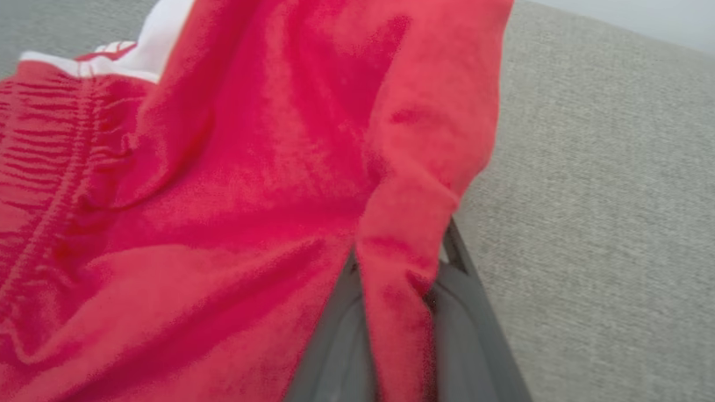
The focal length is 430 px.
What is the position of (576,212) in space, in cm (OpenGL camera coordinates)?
(8.5, -0.5, -15.5)

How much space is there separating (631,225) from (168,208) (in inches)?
6.41

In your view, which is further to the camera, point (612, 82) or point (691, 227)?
point (612, 82)

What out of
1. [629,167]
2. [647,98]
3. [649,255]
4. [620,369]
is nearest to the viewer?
[620,369]

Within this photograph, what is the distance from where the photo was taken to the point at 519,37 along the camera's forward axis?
0.741 ft

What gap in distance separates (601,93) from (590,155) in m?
0.048

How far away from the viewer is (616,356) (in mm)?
125

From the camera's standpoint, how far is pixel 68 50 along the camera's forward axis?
205 mm

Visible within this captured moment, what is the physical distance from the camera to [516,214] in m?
0.154

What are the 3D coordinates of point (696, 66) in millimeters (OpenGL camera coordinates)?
(199, 80, -222)

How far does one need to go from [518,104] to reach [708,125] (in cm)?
9.9

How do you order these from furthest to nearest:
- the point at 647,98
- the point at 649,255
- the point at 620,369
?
the point at 647,98 > the point at 649,255 > the point at 620,369

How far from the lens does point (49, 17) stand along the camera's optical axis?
0.220 metres

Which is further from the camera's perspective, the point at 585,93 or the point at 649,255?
the point at 585,93

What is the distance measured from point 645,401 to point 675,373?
16 millimetres

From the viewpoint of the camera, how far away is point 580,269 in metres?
0.141

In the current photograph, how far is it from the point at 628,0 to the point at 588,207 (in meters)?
0.320

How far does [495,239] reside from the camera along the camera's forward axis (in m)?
0.149

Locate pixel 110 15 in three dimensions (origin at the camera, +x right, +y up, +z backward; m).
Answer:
(-0.118, 0.090, -0.221)

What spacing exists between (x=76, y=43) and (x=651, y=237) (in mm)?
258

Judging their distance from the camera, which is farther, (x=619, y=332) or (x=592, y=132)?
(x=592, y=132)

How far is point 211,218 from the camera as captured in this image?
0.441 feet

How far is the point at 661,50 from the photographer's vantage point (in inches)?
9.01
